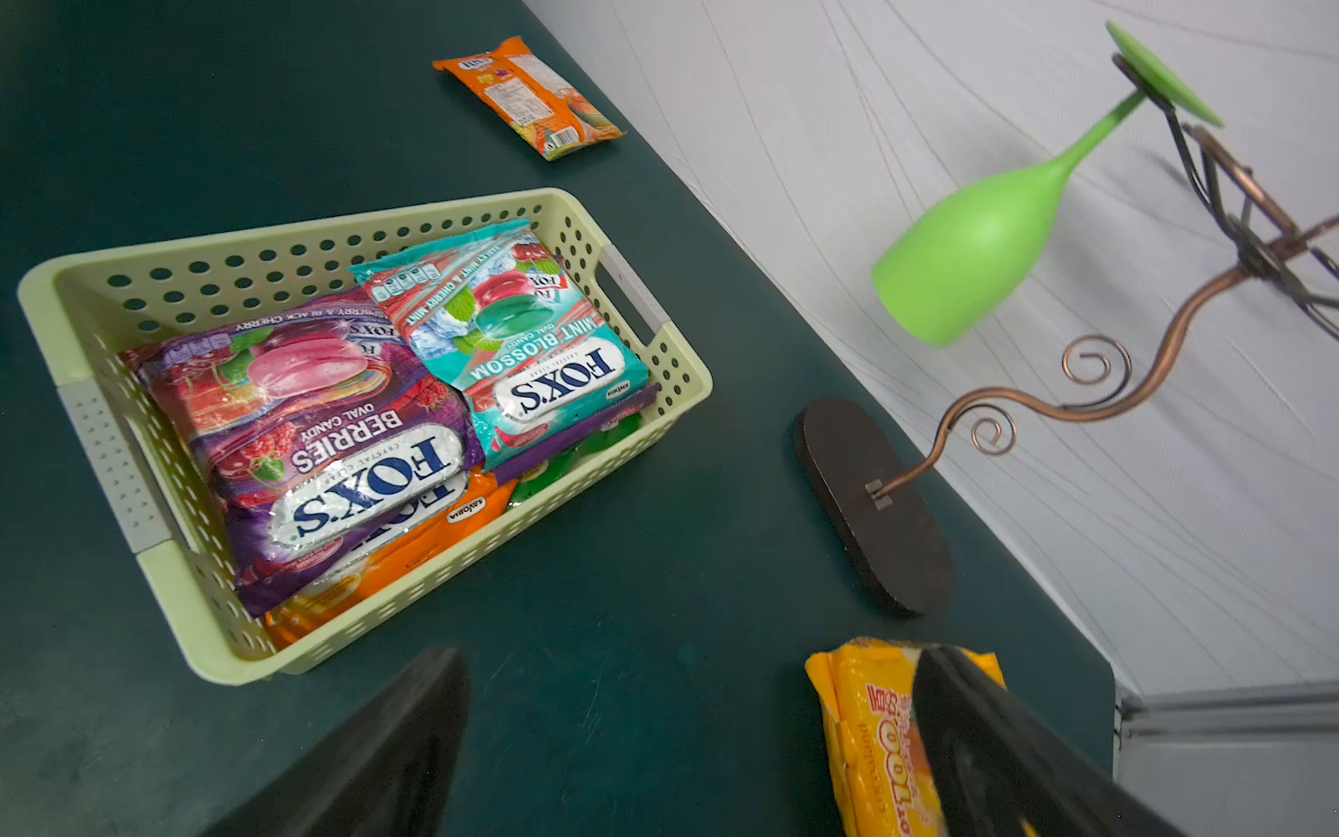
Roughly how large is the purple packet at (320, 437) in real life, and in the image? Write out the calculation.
True size ≈ 13.6 cm
Endpoints: (263, 318), (367, 533)
Size in pixels = √((367 − 263)² + (533 − 318)²) = 239 px
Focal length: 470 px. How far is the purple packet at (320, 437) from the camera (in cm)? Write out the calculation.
Depth = focal length × true size ÷ size in pixels = 470 × 13.6 ÷ 239 = 26.7 cm
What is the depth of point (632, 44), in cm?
62.3
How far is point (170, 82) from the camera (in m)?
0.385
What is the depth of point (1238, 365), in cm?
38.8
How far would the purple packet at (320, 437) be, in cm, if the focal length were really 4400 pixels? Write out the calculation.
Depth = focal length × true size ÷ size in pixels = 4400 × 13.6 ÷ 239 = 250.4 cm
